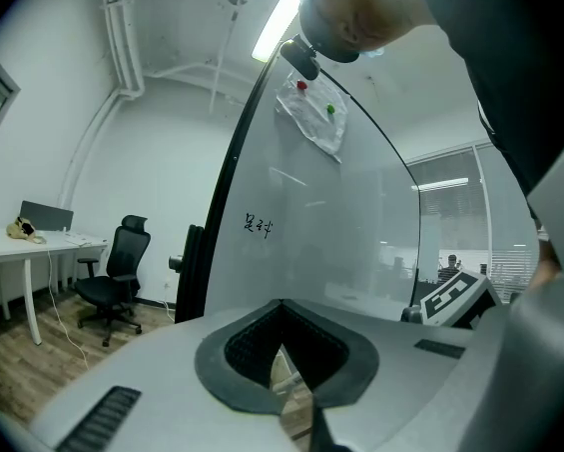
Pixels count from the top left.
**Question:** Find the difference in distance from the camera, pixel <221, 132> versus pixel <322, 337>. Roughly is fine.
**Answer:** around 203 cm

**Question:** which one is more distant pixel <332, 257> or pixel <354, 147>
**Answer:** pixel <354, 147>

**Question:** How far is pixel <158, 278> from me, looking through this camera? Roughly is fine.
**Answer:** around 157 cm

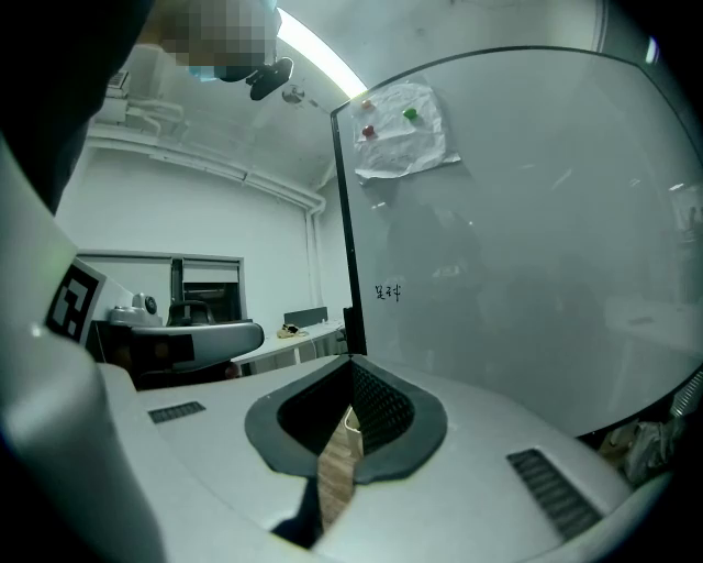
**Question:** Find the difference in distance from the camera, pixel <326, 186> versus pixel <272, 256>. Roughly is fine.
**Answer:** around 69 cm

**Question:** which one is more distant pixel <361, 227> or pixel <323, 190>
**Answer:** pixel <323, 190>

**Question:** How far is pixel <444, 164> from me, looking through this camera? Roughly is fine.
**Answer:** around 23 cm

